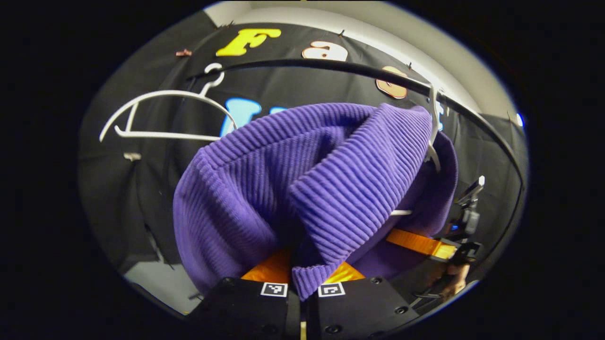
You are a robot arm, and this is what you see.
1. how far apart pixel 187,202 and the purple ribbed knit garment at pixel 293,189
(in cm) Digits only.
7
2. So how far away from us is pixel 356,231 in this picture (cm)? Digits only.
6
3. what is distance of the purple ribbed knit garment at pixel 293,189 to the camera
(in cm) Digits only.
7
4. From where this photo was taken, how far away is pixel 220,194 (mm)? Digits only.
69
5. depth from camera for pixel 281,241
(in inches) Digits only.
4
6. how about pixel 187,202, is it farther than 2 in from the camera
yes
